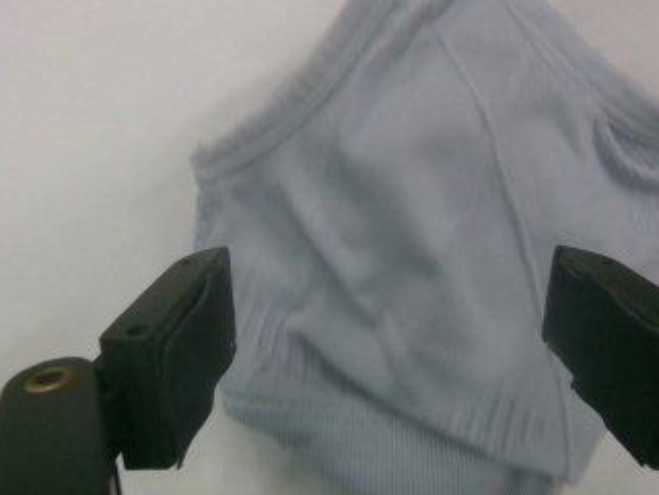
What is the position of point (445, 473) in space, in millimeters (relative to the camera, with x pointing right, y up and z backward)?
(42, -81, -159)

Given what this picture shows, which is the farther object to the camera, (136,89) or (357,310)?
(136,89)

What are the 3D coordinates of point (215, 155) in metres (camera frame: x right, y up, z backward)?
(-0.051, 0.041, -0.201)

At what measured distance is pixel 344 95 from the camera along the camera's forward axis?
0.206 meters

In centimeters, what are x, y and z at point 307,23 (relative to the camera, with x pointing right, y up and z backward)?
(-1.3, 14.1, -28.3)

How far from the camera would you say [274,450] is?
166 mm

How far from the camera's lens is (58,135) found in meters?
0.222

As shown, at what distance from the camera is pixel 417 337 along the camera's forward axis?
0.177 metres

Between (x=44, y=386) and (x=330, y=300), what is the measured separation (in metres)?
0.127

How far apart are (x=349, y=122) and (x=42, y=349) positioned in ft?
0.509

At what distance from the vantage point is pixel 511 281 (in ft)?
0.613

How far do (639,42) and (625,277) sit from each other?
1.092ft

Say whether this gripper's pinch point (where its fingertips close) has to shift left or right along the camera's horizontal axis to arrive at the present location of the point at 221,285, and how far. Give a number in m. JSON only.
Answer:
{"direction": "left", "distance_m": 0.035}

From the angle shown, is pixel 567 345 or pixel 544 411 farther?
pixel 544 411

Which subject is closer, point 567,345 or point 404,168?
point 567,345

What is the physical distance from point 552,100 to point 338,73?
106 mm

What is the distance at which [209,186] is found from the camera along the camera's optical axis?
0.201m

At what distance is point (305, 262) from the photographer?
190 millimetres

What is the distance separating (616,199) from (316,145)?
14.4 centimetres

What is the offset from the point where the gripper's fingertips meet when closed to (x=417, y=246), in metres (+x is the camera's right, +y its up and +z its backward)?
(0.023, 0.008, -0.073)

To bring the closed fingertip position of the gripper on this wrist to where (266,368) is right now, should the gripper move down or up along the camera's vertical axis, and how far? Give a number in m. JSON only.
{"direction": "down", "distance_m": 0.039}

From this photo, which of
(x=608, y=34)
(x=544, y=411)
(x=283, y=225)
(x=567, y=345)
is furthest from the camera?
(x=608, y=34)

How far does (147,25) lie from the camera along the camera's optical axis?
26.4 cm

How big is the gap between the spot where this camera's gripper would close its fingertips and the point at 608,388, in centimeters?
5.4

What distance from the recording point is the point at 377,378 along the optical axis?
169 millimetres

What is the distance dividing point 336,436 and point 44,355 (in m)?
0.115

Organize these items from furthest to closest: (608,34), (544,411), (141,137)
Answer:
(608,34)
(141,137)
(544,411)
